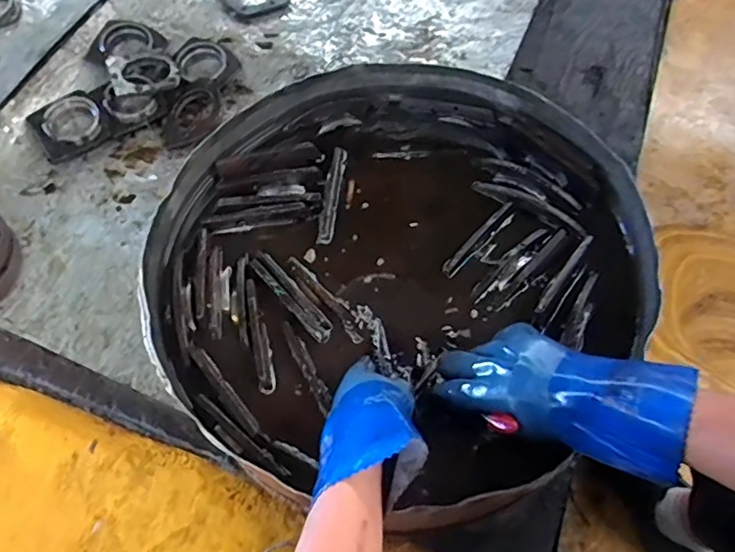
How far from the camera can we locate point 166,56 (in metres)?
1.43

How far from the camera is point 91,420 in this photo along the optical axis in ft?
3.28

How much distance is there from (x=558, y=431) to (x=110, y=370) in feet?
2.59

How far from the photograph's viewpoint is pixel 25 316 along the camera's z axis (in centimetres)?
107.2

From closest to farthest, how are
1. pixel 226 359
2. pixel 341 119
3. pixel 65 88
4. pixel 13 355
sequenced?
pixel 226 359 < pixel 341 119 < pixel 13 355 < pixel 65 88

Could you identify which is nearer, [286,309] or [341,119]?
[286,309]

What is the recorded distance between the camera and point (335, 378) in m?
0.65

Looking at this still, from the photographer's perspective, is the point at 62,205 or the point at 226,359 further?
the point at 62,205

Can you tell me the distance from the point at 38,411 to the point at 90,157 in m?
0.57

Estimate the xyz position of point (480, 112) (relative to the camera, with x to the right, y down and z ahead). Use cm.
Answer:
(16.2, -23.4, 82.6)

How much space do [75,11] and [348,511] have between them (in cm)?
166.9

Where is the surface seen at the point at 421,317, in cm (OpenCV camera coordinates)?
(6.4, 4.8, 67.7)

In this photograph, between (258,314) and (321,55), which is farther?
(321,55)

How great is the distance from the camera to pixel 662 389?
19.08 inches

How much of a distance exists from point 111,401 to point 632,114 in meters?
1.23

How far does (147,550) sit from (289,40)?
46.95 inches

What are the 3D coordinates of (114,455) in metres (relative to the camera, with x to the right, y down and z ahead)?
(-0.428, 0.303, 0.974)

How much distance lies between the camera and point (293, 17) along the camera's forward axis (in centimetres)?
154.7

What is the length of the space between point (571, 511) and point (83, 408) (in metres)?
0.83

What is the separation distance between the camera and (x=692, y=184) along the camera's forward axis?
120.5 cm

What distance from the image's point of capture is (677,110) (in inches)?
51.78

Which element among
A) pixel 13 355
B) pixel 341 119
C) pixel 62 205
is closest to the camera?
pixel 341 119

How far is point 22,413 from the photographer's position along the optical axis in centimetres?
101.2
